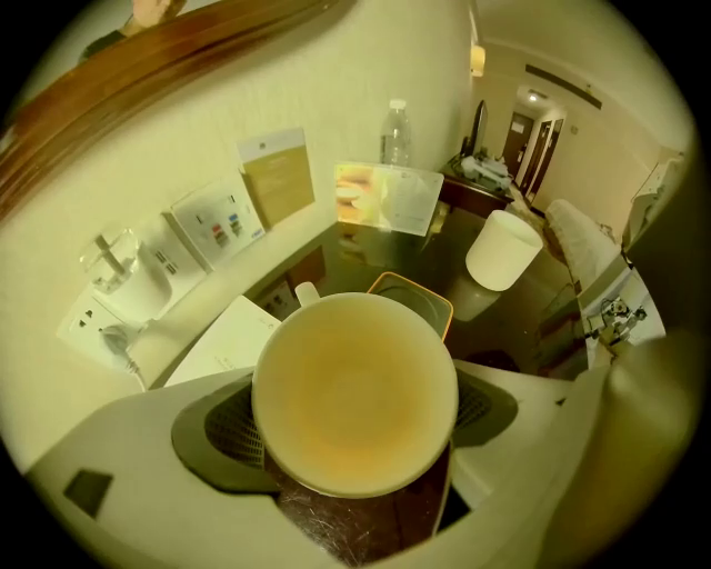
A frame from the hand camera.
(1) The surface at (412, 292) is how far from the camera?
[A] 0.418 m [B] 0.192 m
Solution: B
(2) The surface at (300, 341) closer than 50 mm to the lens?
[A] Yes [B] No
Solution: B
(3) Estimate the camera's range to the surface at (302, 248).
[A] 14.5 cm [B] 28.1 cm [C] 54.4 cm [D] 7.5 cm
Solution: B
